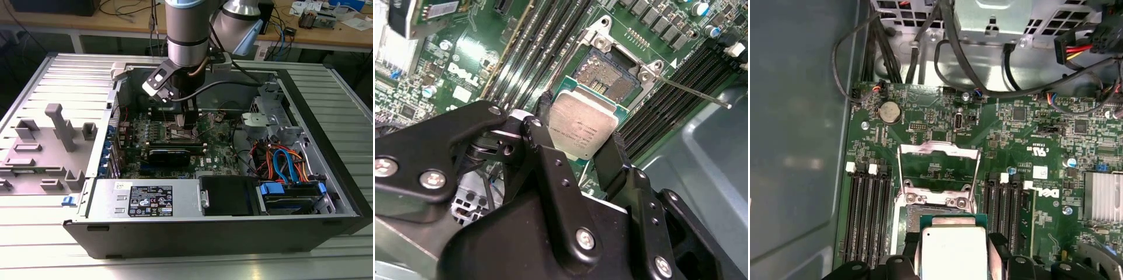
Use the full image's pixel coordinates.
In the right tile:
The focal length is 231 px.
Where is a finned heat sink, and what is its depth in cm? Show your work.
Pixel: (1102, 196)
Edges: (1103, 173), (1103, 221)
Apparent size = 221 - 173 = 48 px
Real size ~ 4.2 cm
Depth = focal length * real size / apparent size = 231 * 4.2 / 48 = 20.2 cm
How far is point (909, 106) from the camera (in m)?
0.224
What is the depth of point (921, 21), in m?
0.226
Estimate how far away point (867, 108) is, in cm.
22.5
